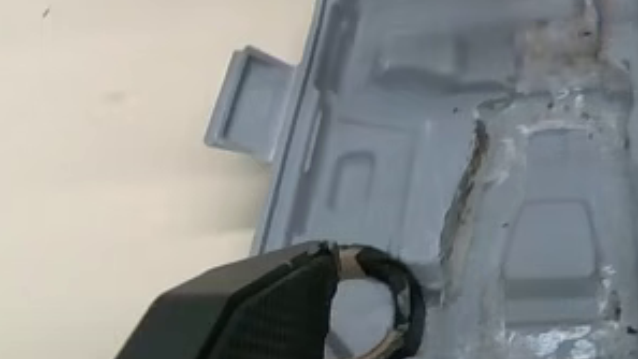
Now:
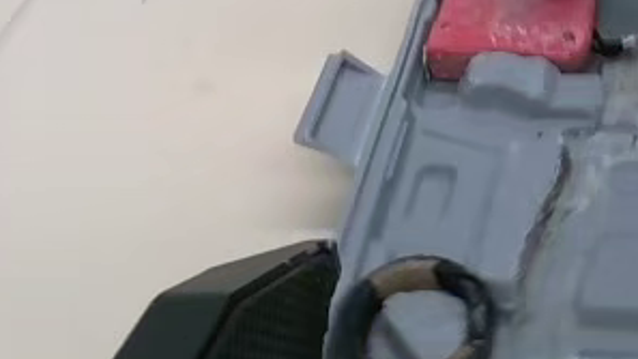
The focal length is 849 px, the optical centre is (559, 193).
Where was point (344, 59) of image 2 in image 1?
[250, 54]
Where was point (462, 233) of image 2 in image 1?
[385, 218]
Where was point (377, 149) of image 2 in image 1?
[289, 142]
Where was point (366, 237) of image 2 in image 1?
[287, 232]
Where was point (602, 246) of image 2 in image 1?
[521, 217]
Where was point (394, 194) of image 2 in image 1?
[311, 186]
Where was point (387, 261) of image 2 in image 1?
hidden
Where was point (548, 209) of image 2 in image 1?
[467, 185]
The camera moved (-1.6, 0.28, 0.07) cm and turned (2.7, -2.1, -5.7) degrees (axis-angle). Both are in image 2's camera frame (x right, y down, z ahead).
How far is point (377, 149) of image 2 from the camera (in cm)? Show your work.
Match in image 1: (289, 142)
Lens distortion: small
Without the rotation = (289, 142) rotated by (-2.7, 2.1, 5.7) degrees = (328, 158)
Disparity in x = 328 - 377 = -49 px
Pixels from centre = 328 - 559 = -231 px
Depth = (focal length * move right - pixels from centre * move ahead) / disparity = (849 * (-1.6) - (-231) * 0.07) / (-49) = (-1358.4 - (-16.17)) / (-49) = -1342.23 / (-49) = 27.4 cm
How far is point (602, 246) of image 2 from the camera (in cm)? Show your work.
Match in image 1: (521, 217)
Lens distortion: small
Without the rotation = (521, 217) rotated by (-2.7, 2.1, 5.7) degrees = (548, 255)
Disparity in x = 548 - 602 = -54 px
Pixels from centre = 548 - 559 = -11 px
Depth = (focal length * move right - pixels from centre * move ahead) / disparity = (849 * (-1.6) - (-11) * 0.07) / (-54) = (-1358.4 - (-0.77)) / (-54) = -1357.63 / (-54) = 25.1 cm
